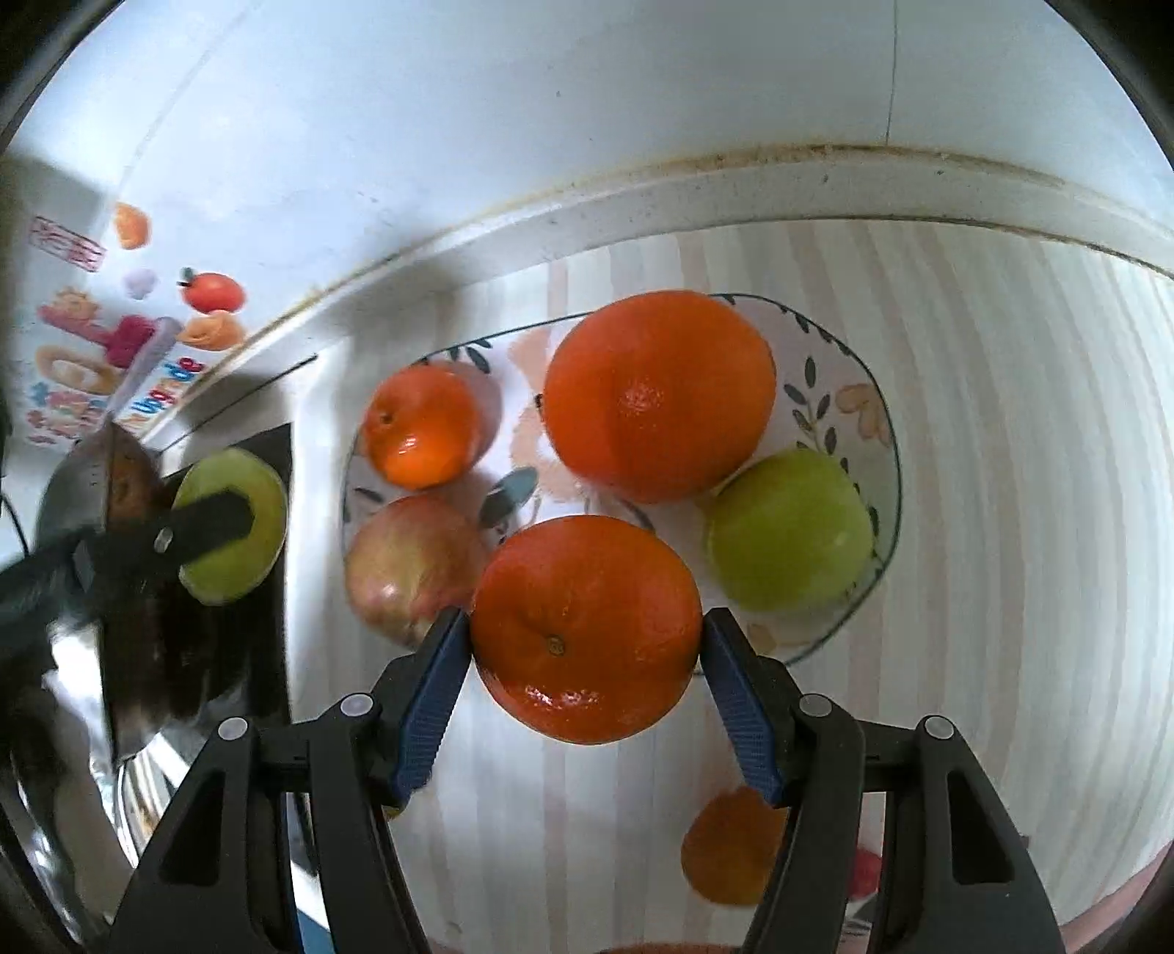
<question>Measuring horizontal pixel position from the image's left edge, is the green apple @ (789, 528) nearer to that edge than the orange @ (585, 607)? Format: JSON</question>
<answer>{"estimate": "no"}</answer>
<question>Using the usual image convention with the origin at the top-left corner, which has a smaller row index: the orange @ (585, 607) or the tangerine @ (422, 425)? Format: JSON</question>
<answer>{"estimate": "the tangerine"}</answer>
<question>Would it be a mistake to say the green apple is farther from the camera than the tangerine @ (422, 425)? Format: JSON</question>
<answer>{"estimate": "yes"}</answer>
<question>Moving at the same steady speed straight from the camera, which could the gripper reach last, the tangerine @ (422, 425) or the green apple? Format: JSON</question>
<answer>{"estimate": "the tangerine"}</answer>
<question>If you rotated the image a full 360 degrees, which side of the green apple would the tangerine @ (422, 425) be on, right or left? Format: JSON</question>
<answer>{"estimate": "left"}</answer>
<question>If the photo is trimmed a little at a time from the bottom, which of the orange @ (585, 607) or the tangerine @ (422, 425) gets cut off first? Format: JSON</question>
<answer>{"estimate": "the orange"}</answer>
